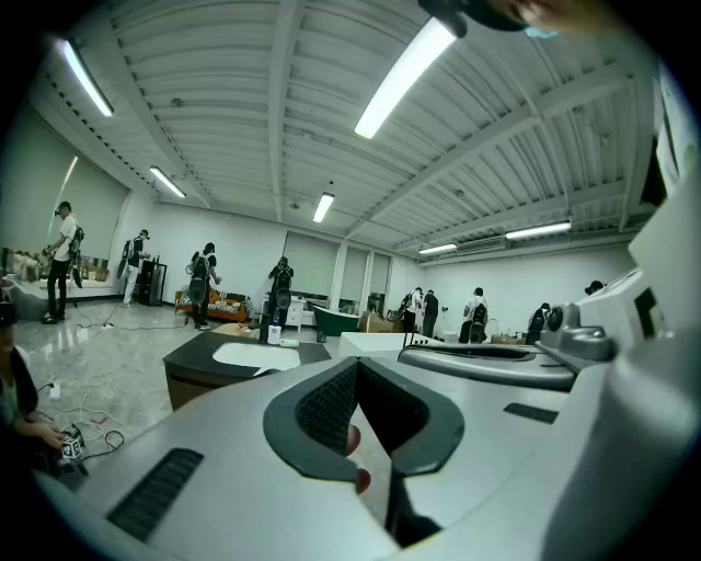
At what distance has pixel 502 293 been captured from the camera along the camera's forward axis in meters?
3.156

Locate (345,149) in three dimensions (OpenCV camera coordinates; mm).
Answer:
(-102, -1607, 1742)

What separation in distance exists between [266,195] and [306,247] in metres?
1.719

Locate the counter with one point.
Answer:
(193, 357)

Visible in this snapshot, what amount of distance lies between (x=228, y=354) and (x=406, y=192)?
2.708m

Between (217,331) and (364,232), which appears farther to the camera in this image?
(364,232)

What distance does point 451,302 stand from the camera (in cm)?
441.6

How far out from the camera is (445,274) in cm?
474.5

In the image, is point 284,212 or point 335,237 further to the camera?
point 335,237

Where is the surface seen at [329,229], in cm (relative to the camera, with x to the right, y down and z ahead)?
(-67.1, -135.3, 437.5)

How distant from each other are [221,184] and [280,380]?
4.110 metres

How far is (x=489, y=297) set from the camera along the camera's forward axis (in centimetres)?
344.2

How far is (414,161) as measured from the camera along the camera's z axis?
176.7 centimetres

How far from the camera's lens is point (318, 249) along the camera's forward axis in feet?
14.827

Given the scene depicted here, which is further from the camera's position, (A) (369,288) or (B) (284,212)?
(A) (369,288)

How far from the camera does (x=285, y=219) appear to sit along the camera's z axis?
3.935m

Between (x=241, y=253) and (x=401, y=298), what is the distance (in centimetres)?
475.4

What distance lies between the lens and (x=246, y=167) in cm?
208.4
